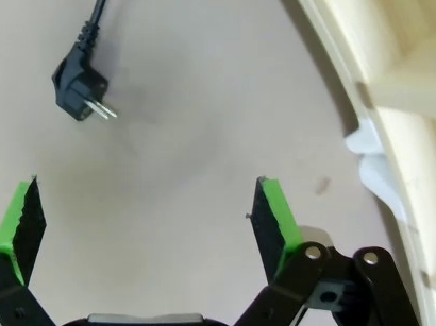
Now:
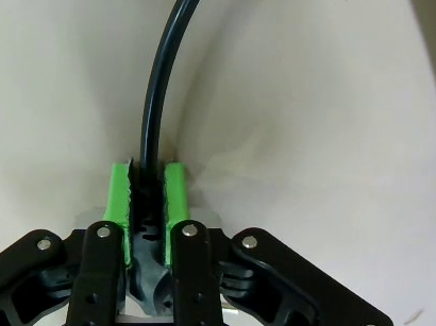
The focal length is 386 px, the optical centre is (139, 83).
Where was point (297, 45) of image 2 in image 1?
out of view
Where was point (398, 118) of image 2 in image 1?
[248, 4]
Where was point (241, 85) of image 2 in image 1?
out of view
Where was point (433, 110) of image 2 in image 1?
[273, 2]
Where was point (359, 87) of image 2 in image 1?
out of view
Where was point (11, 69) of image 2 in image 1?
out of view
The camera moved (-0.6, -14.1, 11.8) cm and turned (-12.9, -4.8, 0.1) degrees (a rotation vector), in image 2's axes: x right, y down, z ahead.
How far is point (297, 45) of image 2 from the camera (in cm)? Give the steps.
Same point in image 1: out of view, so can't triangulate
Estimated depth ~ 14.1 cm
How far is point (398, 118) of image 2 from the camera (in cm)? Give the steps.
Same point in image 1: (248, 4)
Lens distortion: too large to triangulate
Estimated depth ~ 14.5 cm
